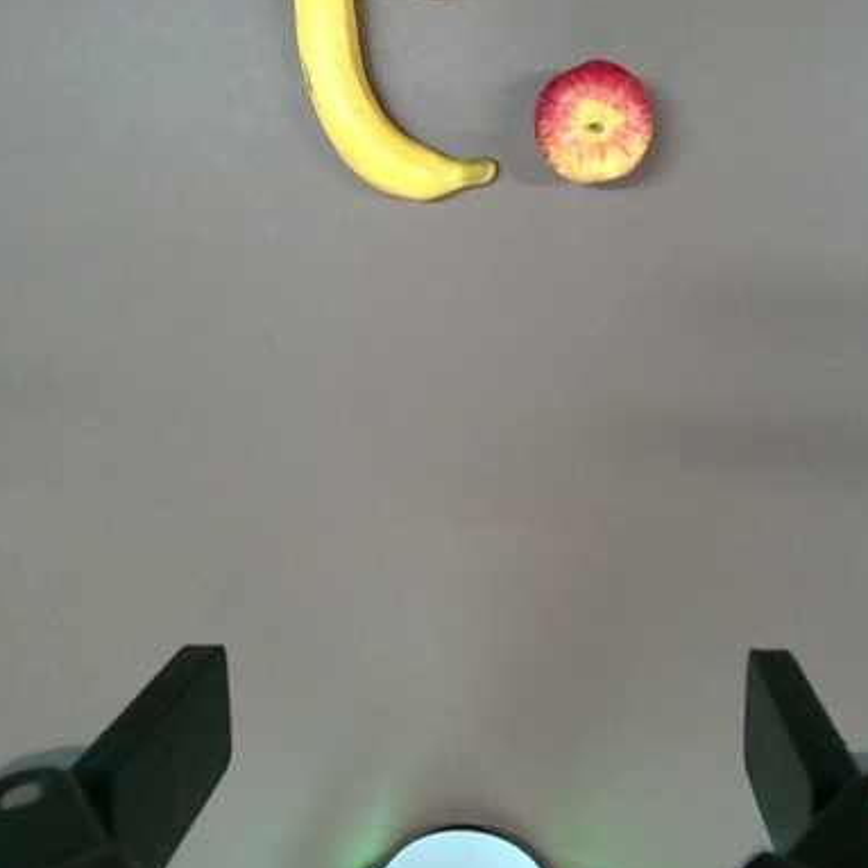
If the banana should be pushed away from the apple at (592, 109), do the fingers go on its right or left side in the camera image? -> Right
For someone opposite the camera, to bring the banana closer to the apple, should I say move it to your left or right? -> Left
